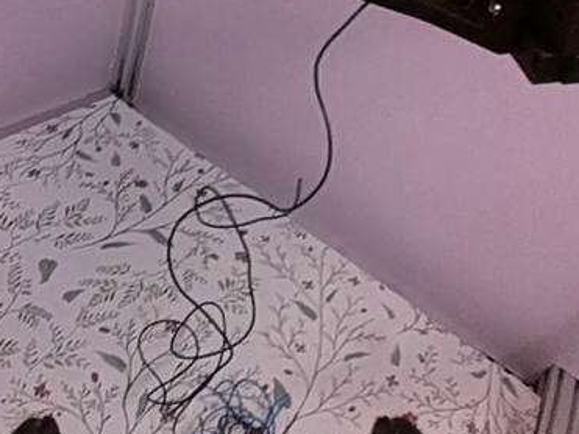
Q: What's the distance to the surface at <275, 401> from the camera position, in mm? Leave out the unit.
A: 463
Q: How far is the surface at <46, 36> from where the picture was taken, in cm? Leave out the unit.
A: 58.7
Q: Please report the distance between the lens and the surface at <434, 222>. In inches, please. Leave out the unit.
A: 24.9
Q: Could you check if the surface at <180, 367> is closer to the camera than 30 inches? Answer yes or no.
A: yes
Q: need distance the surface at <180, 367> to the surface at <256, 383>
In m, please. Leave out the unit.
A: 0.071
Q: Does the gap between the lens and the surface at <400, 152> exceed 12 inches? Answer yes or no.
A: yes
